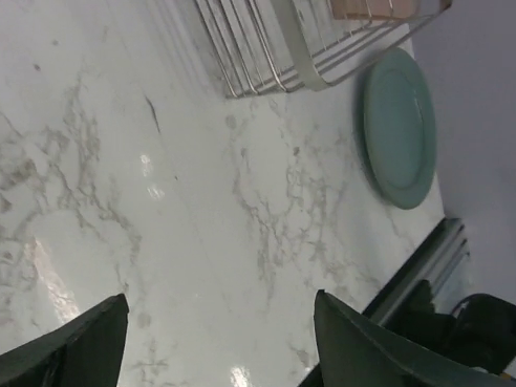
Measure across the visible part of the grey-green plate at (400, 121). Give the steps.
Physical size: about 21.6 cm
Edges: (400, 49), (400, 207)
Apparent size = 207 - 49 = 158 px
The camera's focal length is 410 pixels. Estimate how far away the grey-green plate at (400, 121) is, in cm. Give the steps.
Distance = focal length * physical size / apparent size = 410 * 21.6 / 158 = 56.1 cm
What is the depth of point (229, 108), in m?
0.374
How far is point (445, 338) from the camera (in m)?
0.533
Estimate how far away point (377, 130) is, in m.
0.537
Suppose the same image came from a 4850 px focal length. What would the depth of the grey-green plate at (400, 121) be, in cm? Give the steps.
Distance = focal length * physical size / apparent size = 4850 * 21.6 / 158 = 663.0 cm
